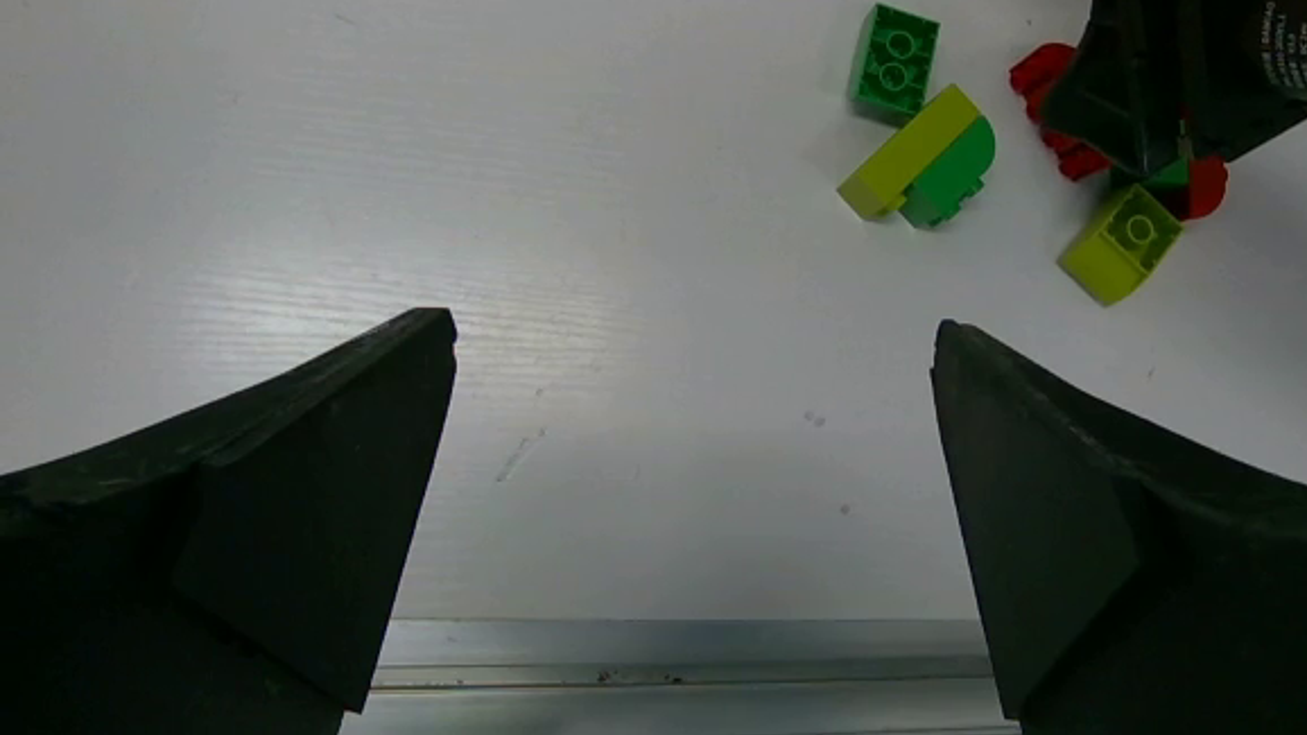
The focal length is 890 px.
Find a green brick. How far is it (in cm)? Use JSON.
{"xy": [892, 59], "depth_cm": 40.3}
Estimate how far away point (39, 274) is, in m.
0.345
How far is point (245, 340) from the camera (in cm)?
35.3
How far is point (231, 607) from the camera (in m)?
0.085
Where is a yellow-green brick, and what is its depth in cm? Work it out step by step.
Location: (876, 188)
Opposite edges: (856, 209), (969, 101)
Span in pixels = sqrt((969 - 856)^2 + (209 - 101)^2) = 156 px
True span ≈ 6.8 cm
Depth = focal length * true span / span in pixels = 890 * 6.8 / 156 = 38.8 cm
